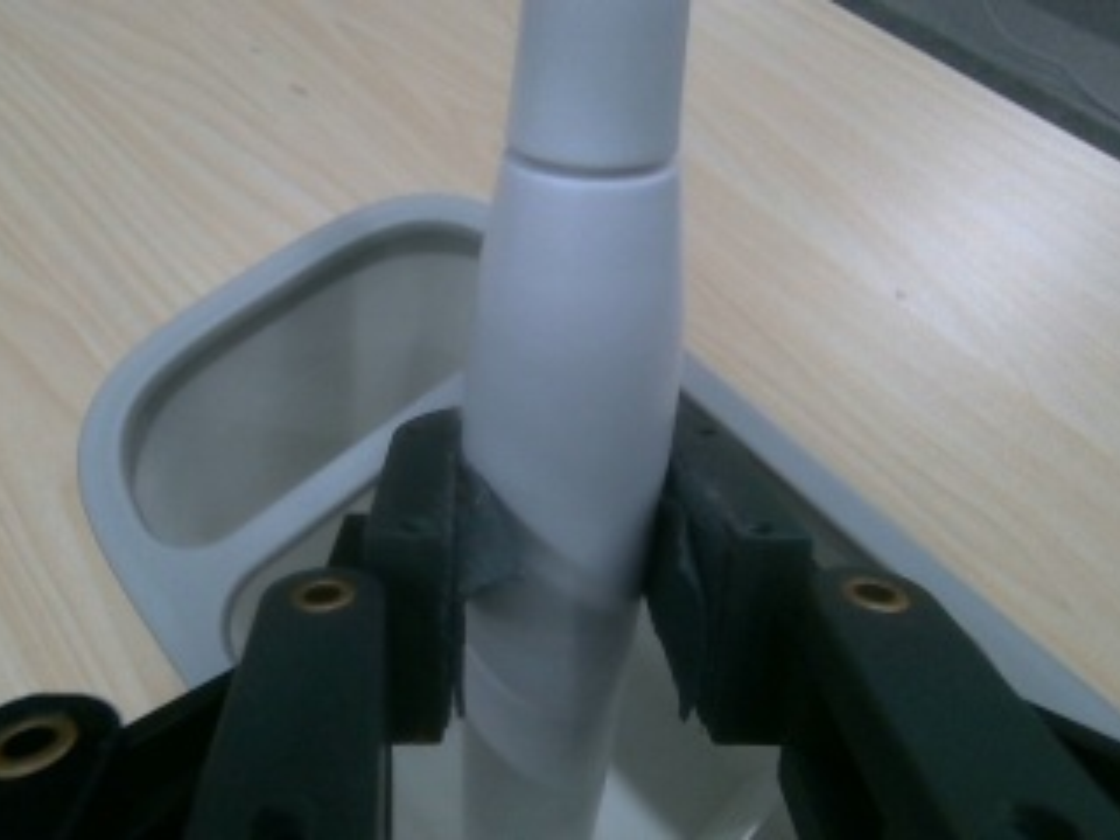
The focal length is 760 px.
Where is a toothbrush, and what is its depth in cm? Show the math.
Pixel: (575, 383)
Edge pixels: (463, 417), (673, 421)
Size in pixels = √((673 - 463)² + (421 - 417)²) = 210 px
True size ≈ 2.4 cm
Depth = focal length × true size / size in pixels = 760 × 2.4 / 210 = 8.7 cm
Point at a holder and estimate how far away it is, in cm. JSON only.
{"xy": [117, 435], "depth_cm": 10.4}
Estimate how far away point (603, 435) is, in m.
0.082
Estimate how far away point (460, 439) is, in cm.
9.4
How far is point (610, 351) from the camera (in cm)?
7.9
